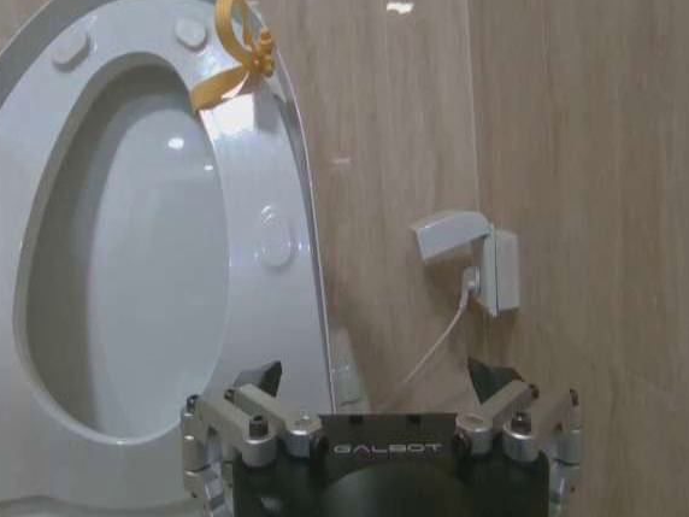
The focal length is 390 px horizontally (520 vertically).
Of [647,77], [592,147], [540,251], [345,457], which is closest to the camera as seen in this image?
[345,457]

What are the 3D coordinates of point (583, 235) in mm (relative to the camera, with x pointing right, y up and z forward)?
(262, 19, 411)

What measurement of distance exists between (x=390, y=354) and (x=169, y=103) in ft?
1.362

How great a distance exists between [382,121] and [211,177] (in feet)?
1.003

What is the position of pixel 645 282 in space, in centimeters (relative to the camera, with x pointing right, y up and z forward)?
(26.6, -1.6, 32.9)

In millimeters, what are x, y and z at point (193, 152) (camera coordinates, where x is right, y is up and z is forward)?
(-171, 91, 449)

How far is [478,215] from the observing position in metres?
0.593

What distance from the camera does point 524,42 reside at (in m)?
0.503

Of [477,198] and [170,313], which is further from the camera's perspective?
[477,198]

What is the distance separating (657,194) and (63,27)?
630 millimetres

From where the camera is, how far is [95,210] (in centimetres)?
44.3

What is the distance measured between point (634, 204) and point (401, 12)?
0.443 meters

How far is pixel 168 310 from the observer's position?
437mm

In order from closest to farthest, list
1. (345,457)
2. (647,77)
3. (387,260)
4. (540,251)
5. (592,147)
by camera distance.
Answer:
(345,457) < (647,77) < (592,147) < (540,251) < (387,260)

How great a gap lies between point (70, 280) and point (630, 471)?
59.2 cm

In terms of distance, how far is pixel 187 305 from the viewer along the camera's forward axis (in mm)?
437

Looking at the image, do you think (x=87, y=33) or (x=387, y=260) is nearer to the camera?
(x=87, y=33)

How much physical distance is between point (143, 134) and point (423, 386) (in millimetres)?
478

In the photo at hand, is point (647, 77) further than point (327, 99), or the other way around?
point (327, 99)

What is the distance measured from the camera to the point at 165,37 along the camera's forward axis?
0.437 m

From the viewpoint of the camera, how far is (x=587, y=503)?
17.58 inches

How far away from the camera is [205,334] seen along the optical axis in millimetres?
433

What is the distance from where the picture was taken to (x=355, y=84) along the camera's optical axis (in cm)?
64.1
